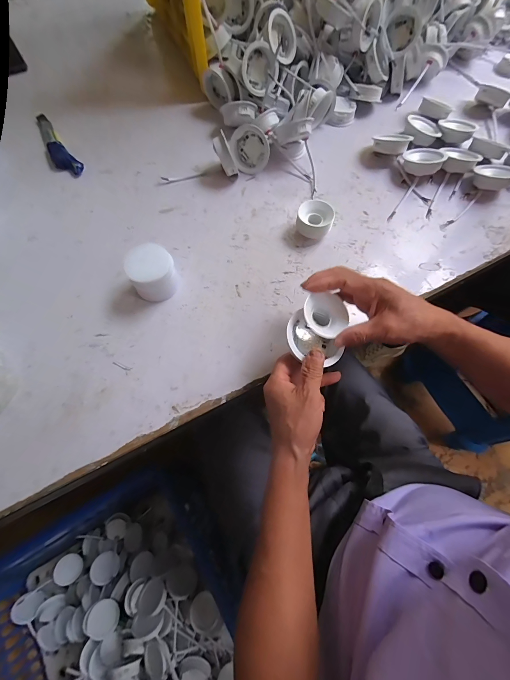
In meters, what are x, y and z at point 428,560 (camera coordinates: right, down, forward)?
(0.151, 0.192, 0.248)

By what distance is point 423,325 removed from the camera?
0.978 feet

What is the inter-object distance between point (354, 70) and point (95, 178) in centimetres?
62.6

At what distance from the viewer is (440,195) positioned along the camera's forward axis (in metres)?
0.53

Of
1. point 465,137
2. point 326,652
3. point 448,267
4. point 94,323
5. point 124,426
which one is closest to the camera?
point 326,652

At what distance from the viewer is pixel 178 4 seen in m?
0.59

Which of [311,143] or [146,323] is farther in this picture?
[311,143]

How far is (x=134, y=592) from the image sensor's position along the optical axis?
72.2cm

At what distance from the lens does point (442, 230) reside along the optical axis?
492 millimetres

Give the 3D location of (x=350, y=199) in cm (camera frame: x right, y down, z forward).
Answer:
(17.5, -25.6, 51.9)

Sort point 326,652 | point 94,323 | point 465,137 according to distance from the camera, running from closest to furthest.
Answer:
point 326,652 < point 94,323 < point 465,137

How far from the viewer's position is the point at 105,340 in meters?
0.40

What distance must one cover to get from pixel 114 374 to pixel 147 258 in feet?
0.53

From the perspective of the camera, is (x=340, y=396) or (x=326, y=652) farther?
(x=340, y=396)

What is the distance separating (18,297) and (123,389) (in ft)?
0.72

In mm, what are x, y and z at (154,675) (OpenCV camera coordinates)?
(-228, 757, 644)

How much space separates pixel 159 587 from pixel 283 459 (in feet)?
2.37

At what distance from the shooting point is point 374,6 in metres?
0.54

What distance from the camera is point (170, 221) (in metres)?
0.49

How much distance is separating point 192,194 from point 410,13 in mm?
562

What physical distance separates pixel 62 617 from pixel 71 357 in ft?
3.09

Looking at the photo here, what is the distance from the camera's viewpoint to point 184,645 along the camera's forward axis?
68.3cm

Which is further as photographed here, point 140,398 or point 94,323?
point 94,323
